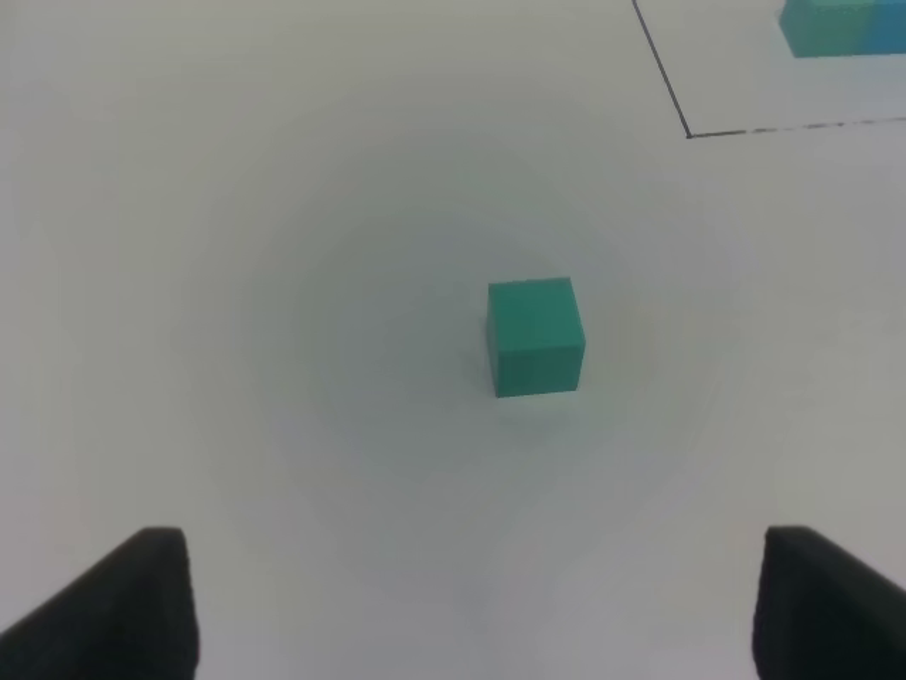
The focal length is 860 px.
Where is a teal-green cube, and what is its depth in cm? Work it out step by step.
Location: (535, 336)
Edge pixels: (530, 281), (541, 393)
Apparent span = sqrt((541 - 530)**2 + (393 - 281)**2) = 113 px
Physical span ~ 5.5 cm
Depth = focal length * physical span / apparent span = 860 * 5.5 / 113 = 41.9 cm
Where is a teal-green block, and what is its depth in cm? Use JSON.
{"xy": [818, 27], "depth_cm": 56.9}
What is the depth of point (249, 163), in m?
0.520
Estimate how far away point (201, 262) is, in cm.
47.6
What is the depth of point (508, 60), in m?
0.577
